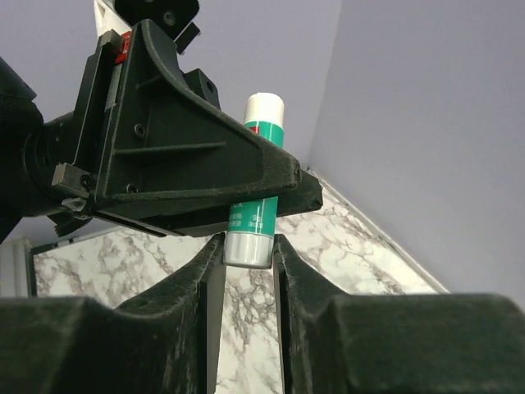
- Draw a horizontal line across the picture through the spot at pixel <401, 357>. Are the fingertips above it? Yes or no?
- yes
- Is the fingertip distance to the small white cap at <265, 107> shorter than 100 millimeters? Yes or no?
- yes
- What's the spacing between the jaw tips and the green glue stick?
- approximately 26 millimeters
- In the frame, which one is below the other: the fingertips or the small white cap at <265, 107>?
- the fingertips
